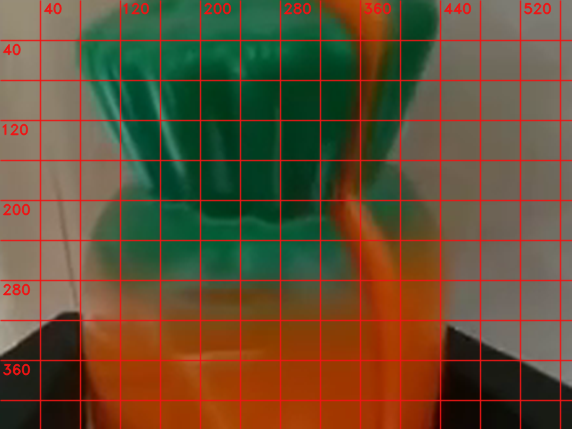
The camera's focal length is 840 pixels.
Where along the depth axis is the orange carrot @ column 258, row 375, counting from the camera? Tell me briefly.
Its depth is about 0.084 meters.
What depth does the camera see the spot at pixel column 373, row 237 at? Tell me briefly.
It's roughly 0.086 meters from the lens.
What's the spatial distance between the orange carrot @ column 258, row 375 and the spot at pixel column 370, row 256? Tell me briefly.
approx 0.016 meters
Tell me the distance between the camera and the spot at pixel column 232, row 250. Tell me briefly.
0.083 meters from the camera.
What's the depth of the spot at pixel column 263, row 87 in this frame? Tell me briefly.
It's roughly 0.079 meters from the lens.
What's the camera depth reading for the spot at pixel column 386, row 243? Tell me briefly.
0.087 meters or so.
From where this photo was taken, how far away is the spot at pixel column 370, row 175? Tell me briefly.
Approximately 0.087 meters.
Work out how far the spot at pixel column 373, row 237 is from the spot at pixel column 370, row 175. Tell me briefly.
Best guess: 0.006 meters.
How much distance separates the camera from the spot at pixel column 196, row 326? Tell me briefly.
Estimated at 0.083 meters.
